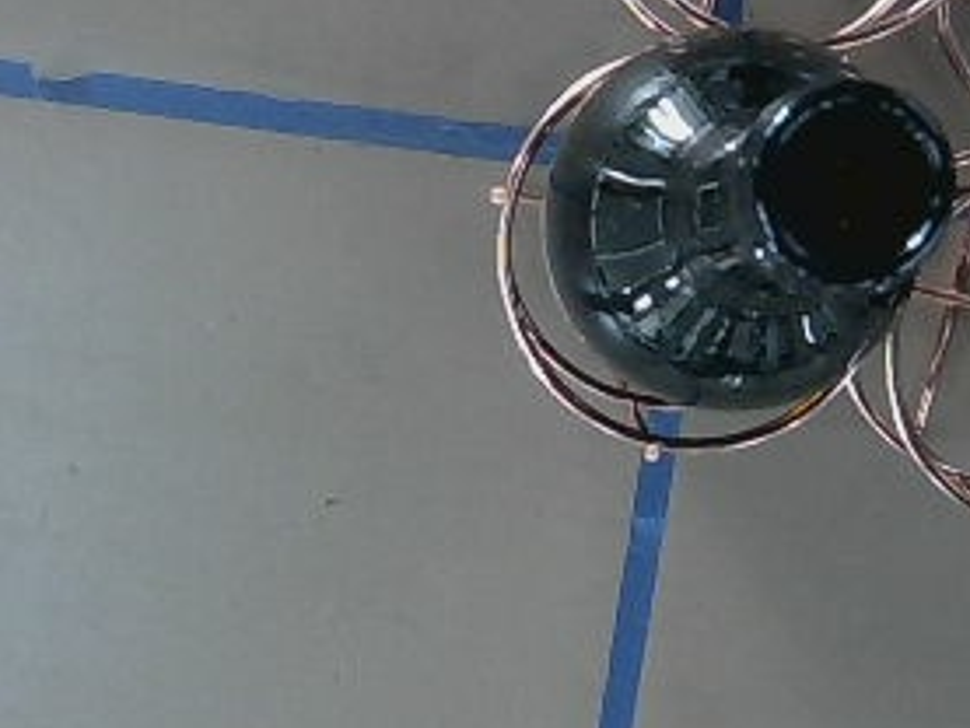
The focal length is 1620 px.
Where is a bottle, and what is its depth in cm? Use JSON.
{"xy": [747, 194], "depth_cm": 20.5}
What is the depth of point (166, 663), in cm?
48.0
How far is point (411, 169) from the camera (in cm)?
45.6
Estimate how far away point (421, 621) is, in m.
0.48
